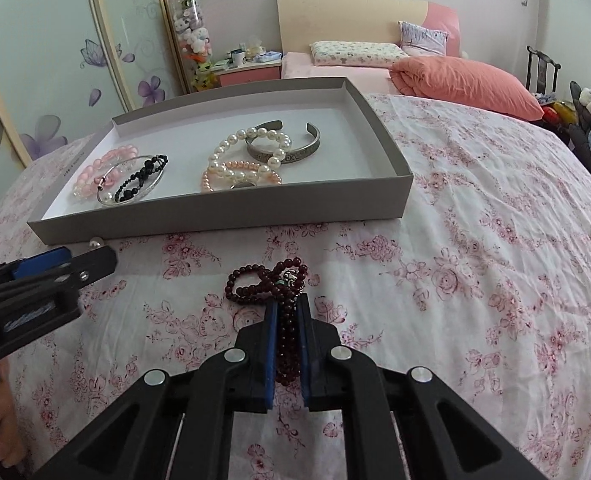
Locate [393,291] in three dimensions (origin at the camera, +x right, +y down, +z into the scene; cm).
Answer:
(5.2, 2.7, 13.0)

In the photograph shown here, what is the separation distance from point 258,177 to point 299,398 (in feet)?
0.48

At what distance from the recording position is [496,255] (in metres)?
0.14

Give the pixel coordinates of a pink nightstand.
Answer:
[246, 75]

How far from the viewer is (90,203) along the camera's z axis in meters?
0.20

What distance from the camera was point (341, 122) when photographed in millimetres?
248

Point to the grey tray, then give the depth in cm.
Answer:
(220,216), 15.1 cm

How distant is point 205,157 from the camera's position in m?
0.22

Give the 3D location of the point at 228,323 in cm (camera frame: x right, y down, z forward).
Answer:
(-3.4, 4.3, 12.6)

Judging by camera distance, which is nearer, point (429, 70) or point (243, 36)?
point (429, 70)

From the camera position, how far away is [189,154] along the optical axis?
0.23 meters

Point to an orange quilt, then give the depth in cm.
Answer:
(465, 83), 74.4 cm

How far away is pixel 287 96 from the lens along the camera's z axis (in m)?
0.28

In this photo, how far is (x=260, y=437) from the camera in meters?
0.09

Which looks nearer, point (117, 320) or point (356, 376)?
point (356, 376)

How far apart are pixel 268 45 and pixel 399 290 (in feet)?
7.11

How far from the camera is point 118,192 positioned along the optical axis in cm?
19.8

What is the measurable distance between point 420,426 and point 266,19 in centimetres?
224.5

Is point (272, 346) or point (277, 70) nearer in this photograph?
point (272, 346)

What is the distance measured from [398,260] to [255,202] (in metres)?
0.09

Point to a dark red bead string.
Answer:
(275, 288)
